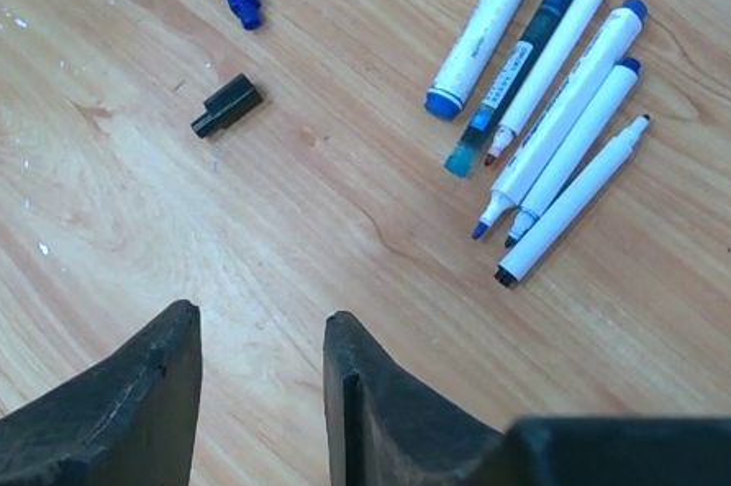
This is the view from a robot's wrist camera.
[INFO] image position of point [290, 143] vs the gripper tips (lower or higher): higher
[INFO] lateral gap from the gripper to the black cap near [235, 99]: left by 0.02 m
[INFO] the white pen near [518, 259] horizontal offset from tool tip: right by 0.09 m
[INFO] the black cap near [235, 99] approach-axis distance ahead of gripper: 0.17 m
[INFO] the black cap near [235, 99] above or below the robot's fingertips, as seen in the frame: above
